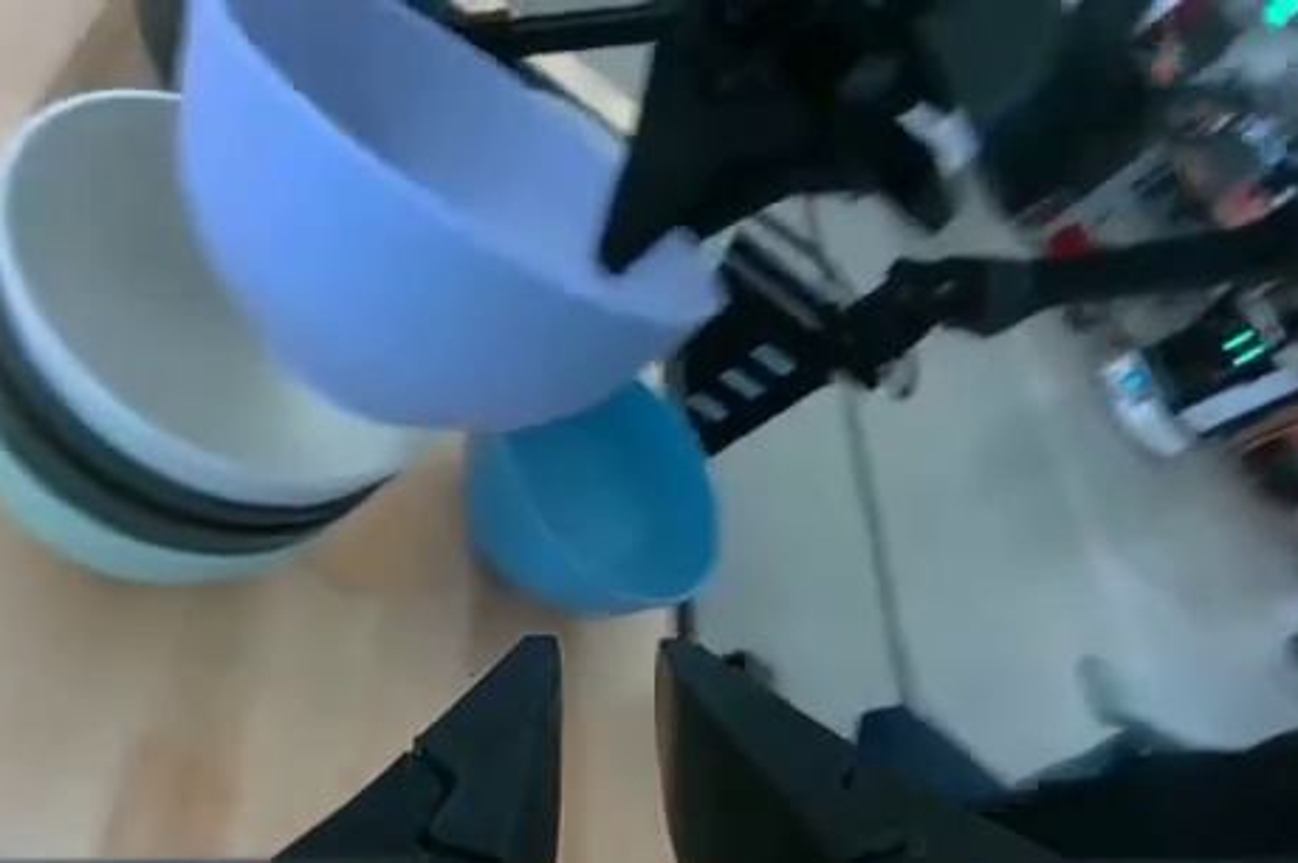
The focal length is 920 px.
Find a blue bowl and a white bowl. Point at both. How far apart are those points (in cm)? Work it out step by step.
Blue bowl: pixel (591, 489), depth ≈ 52.0 cm
White bowl: pixel (139, 339), depth ≈ 31.5 cm
Gap in the image plane ≈ 17.6 cm
Depth gap = 52.0 - 31.5 = 20.5 cm
Total distance = √(gap in the image plane² + depth gap²) = √(17.6² + 20.5²) = 27.0 cm
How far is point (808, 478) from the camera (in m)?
2.539
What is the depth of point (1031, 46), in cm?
21.9
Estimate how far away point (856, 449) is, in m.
2.806
